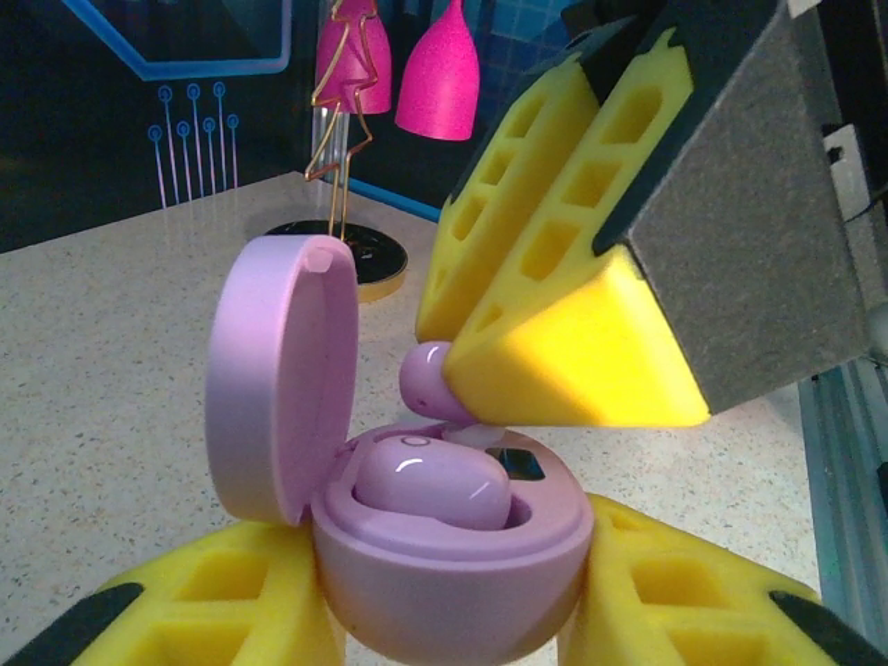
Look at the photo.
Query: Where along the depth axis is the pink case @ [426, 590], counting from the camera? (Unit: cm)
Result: 5.9
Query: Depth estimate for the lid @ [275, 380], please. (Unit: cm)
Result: 5.6
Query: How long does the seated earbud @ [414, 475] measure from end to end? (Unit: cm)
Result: 2.0
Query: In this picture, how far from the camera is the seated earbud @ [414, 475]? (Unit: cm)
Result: 6.8
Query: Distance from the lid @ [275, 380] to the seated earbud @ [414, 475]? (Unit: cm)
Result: 2.2
